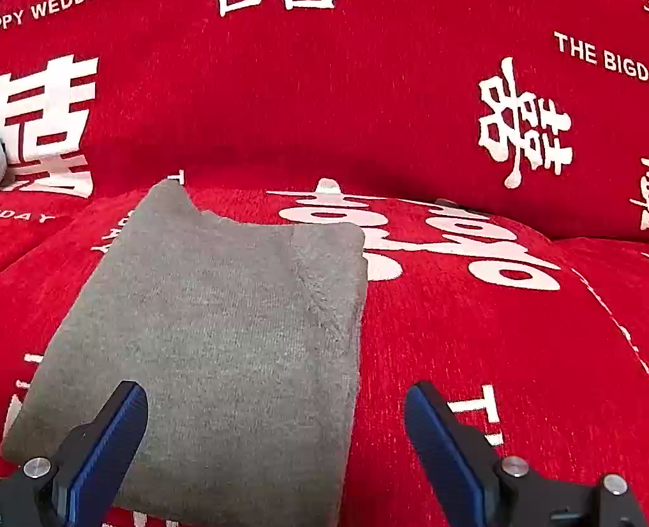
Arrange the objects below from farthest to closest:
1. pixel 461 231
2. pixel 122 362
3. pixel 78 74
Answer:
pixel 78 74 > pixel 461 231 > pixel 122 362

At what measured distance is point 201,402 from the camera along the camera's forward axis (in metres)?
0.188

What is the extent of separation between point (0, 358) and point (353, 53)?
0.583 meters

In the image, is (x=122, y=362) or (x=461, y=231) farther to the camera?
(x=461, y=231)

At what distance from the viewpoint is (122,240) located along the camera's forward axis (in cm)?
27.8

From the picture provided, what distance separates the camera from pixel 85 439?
0.075m

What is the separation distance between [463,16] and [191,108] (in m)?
0.465

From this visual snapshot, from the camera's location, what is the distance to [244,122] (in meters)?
0.559

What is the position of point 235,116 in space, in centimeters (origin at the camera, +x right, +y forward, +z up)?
(-13.0, 55.6, 22.4)

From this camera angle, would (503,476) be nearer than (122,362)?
Yes

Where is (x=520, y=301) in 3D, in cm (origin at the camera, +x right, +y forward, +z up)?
(19.9, 36.1, -3.5)

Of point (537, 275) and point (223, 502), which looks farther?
point (537, 275)

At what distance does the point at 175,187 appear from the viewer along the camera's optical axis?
1.204 feet

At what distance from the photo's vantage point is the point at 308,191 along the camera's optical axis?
61.3 centimetres

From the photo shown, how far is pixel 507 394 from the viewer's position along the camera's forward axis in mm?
259

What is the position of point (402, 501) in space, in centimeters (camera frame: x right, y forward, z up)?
(5.0, 19.8, -13.8)

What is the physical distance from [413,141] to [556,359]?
14.44 inches

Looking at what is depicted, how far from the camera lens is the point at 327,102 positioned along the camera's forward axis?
21.27 inches

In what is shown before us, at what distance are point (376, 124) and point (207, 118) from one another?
25.5 centimetres

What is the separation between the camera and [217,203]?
0.536m

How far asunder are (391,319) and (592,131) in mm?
547

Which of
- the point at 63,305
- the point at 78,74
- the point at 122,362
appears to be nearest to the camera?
the point at 122,362

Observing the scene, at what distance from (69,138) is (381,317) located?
2.111ft
